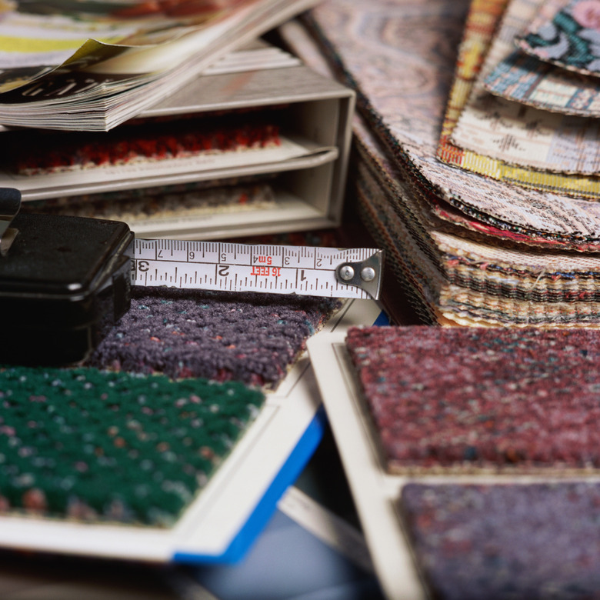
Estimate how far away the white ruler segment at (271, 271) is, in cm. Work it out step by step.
Endpoints: (132, 264), (381, 275)
True span ~ 7.8 cm
Span in the image = sqrt((381 - 132)**2 + (275 - 264)**2) = 249 px
Focal length ~ 1550 px
Distance = focal length * true span / span in the image = 1550 * 7.8 / 249 = 48.6 cm
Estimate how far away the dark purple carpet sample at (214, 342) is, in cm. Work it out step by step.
Endpoints: (88, 364), (342, 303)
True span ~ 7.9 cm
Span in the image = sqrt((342 - 88)**2 + (364 - 303)**2) = 261 px
Distance = focal length * true span / span in the image = 1550 * 7.9 / 261 = 46.9 cm
